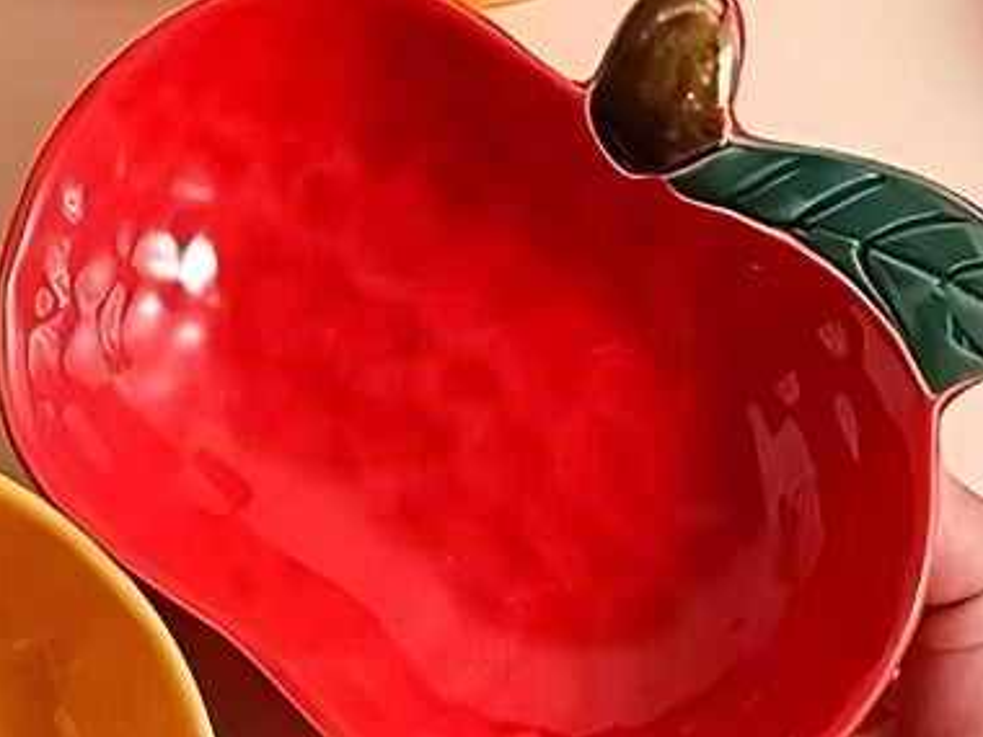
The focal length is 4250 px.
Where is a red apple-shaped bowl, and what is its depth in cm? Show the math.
Pixel: (500, 399)
Opposite edges: (40, 171), (919, 598)
Span in the image = sqrt((919 - 40)^2 + (598 - 171)^2) = 977 px
True span ≈ 11.7 cm
Distance from the camera = focal length * true span / span in the image = 4250 * 11.7 / 977 = 50.9 cm
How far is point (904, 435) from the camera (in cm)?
48.8
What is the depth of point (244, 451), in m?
0.52
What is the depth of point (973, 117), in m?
0.53
